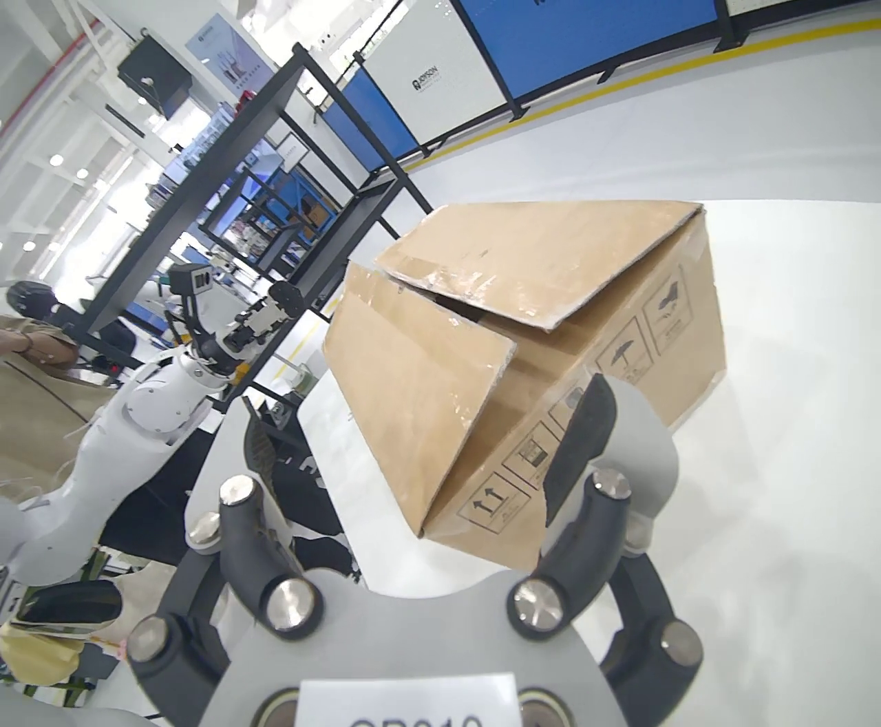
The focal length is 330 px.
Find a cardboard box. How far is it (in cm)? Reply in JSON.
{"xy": [463, 362], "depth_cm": 19.4}
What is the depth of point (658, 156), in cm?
141.3
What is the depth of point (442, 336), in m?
0.219
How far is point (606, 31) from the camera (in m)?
1.836
